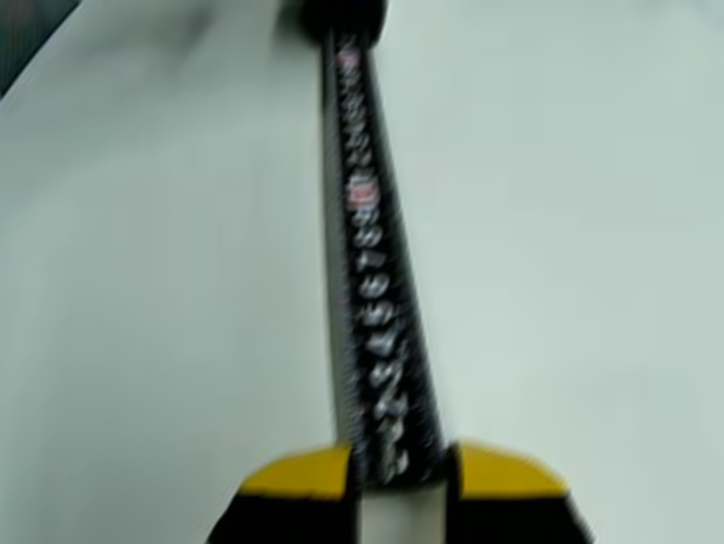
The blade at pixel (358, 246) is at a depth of 163 mm.
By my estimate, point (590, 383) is 148 mm from the camera.
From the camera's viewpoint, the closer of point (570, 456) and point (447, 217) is point (570, 456).
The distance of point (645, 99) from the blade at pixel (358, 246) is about 211 mm.
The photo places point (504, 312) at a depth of 164 mm.
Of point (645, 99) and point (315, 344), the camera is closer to point (315, 344).
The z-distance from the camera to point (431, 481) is 114 mm.
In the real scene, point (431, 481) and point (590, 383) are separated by 70 mm, point to point.
